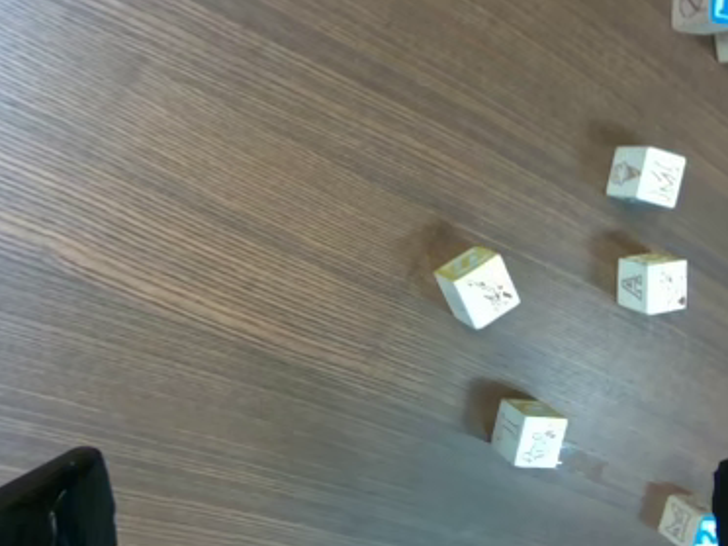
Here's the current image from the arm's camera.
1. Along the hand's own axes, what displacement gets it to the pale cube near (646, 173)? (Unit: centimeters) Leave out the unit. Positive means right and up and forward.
12.7, -4.4, 27.5
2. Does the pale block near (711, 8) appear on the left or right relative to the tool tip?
right
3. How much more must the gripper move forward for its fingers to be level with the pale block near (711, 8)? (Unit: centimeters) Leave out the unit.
31.7
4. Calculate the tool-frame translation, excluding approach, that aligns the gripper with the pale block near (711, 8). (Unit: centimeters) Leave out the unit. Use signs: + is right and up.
16.4, 4.0
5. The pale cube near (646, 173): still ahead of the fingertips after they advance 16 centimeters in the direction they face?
Yes.
